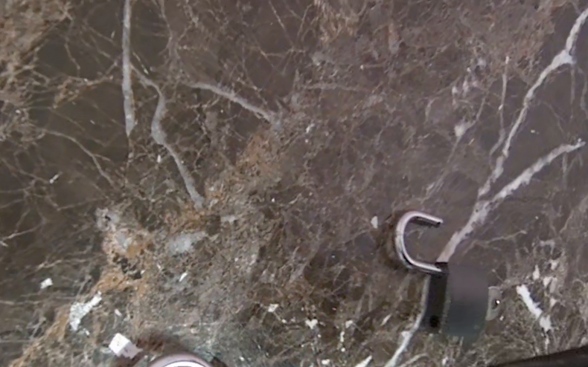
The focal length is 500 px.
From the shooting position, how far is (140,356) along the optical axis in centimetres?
16.8

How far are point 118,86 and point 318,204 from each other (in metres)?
0.09

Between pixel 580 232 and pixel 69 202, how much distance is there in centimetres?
29.0

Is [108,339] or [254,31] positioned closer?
[108,339]

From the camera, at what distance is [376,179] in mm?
234

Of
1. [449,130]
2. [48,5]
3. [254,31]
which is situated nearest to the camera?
[48,5]

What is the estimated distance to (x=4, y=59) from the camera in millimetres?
151

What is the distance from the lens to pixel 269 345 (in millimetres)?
198

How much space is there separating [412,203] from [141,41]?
0.14 m

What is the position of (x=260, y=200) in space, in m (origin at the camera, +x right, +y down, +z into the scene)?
(-0.014, 0.007, 0.200)

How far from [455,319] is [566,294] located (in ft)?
0.36

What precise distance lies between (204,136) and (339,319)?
95 millimetres

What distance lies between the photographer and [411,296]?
0.799 ft

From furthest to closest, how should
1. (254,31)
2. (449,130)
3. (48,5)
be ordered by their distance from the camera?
(449,130) > (254,31) > (48,5)

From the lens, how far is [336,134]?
22.3cm

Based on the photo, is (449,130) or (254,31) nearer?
(254,31)

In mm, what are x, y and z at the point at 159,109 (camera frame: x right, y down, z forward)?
(-48, -24, 179)

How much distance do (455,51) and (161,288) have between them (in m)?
0.18

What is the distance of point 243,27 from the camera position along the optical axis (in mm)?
201

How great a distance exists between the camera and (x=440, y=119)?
25.8cm

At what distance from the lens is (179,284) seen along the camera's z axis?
0.584ft

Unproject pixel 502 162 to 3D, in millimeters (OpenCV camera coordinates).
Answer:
(104, -7, 283)

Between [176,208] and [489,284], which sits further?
[489,284]
